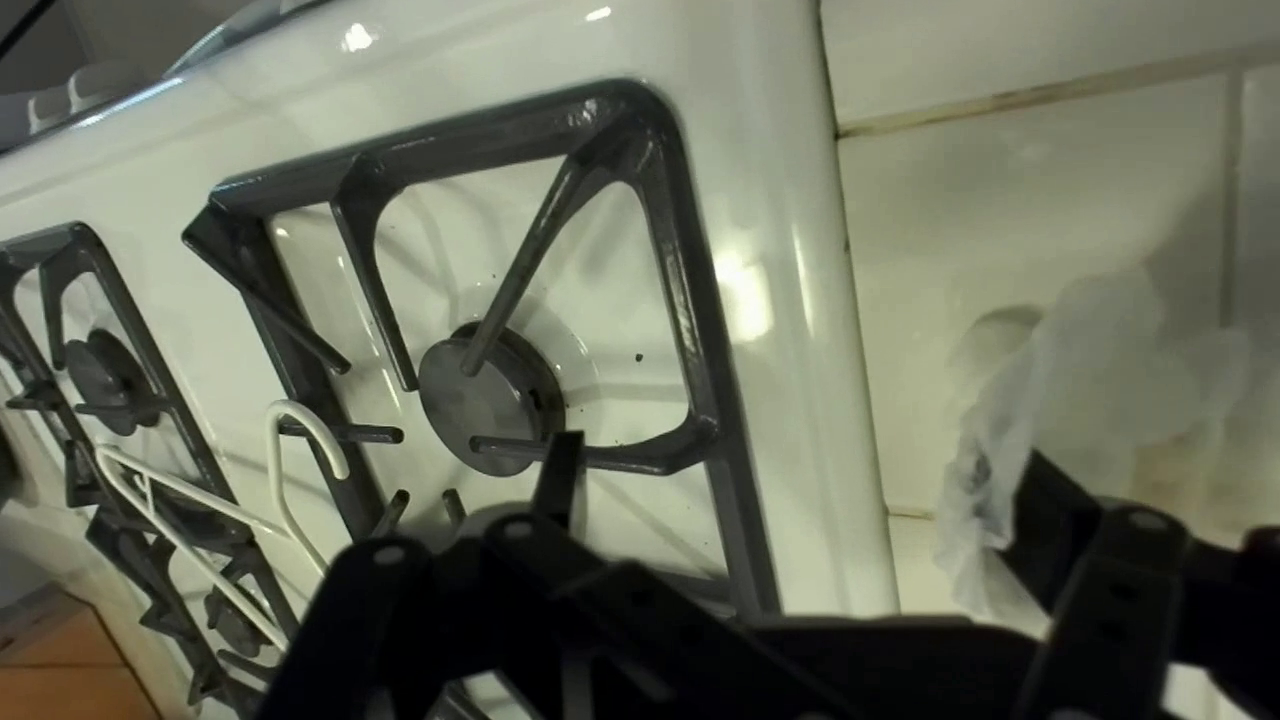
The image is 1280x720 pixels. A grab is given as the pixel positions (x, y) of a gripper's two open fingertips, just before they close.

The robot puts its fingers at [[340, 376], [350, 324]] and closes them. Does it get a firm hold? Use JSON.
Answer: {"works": false, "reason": "off_balance"}

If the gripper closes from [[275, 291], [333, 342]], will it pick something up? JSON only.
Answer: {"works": false, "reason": "too_narrow"}

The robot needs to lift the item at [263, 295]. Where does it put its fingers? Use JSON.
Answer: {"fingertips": [[252, 230], [302, 360]]}

